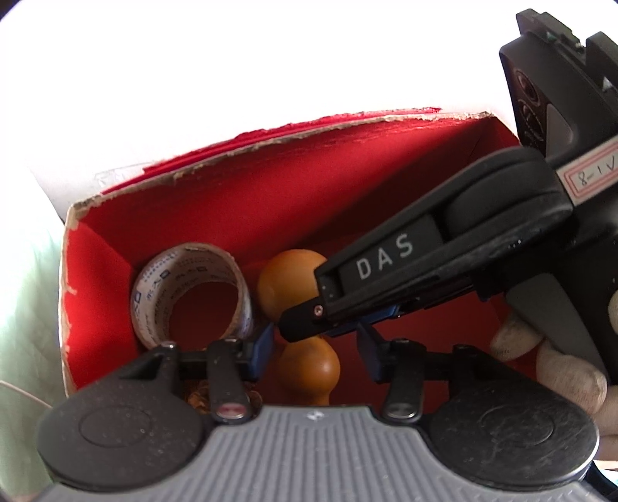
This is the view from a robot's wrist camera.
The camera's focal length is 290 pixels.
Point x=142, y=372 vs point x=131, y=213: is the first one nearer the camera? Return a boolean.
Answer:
true
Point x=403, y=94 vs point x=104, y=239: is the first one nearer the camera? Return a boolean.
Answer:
false
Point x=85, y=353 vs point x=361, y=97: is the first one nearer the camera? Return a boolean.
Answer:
true
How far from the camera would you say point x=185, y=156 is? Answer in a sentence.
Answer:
The camera is separated from point x=185, y=156 by 13.4 centimetres.
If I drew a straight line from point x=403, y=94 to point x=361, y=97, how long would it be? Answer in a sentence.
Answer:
A straight line from point x=403, y=94 to point x=361, y=97 would be 4.8 centimetres long.
